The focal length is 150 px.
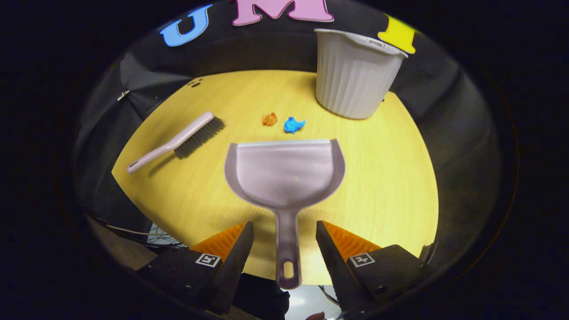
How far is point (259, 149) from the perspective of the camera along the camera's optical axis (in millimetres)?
263

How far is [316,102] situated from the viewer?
0.36m

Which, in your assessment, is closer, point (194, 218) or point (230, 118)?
point (194, 218)

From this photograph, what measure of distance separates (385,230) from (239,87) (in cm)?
62.1

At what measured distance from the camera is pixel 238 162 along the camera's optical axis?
0.26 meters

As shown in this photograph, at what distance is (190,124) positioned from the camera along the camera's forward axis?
0.840 ft

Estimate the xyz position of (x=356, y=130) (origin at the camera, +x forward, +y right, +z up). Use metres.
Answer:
(0.299, 0.168, 0.089)

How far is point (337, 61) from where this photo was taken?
0.619ft

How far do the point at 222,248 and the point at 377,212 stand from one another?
0.789 ft

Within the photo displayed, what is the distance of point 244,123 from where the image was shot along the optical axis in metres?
0.33

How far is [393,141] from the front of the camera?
0.28m

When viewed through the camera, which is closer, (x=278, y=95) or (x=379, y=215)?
(x=379, y=215)

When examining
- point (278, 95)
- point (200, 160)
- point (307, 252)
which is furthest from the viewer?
point (278, 95)

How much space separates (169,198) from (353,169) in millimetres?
396

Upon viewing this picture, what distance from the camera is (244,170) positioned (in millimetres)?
250

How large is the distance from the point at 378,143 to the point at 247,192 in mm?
300

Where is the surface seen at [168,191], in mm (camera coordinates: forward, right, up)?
(239, -266, -73)
